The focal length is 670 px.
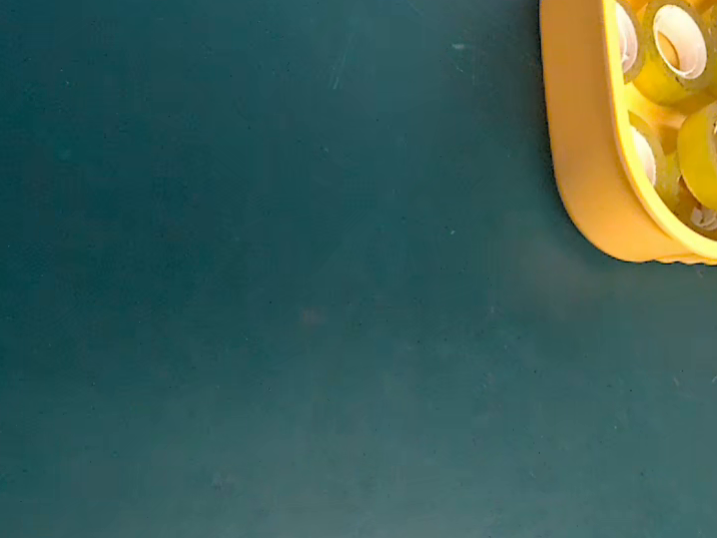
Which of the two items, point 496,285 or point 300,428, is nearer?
point 300,428

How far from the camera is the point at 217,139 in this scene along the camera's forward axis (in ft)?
0.82

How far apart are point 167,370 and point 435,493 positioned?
0.10 metres

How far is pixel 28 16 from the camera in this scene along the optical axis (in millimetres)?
240

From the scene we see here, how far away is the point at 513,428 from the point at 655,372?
7.9cm

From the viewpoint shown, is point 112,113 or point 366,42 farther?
point 366,42

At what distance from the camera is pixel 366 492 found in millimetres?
245

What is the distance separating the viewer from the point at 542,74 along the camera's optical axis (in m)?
0.29

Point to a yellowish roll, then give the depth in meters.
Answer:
(701, 149), 0.279 meters

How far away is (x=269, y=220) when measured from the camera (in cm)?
25.0

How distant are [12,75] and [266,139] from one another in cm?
7.0

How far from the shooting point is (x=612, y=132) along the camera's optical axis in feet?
0.74

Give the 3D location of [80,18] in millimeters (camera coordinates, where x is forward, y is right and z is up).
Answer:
(244, -80, 73)

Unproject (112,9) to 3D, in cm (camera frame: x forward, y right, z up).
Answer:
(24.7, -7.2, 7.7)

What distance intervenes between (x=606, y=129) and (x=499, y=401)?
4.24 inches

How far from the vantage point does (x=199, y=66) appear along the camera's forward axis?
252 millimetres

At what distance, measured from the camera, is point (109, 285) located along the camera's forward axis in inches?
9.26

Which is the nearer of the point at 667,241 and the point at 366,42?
the point at 667,241
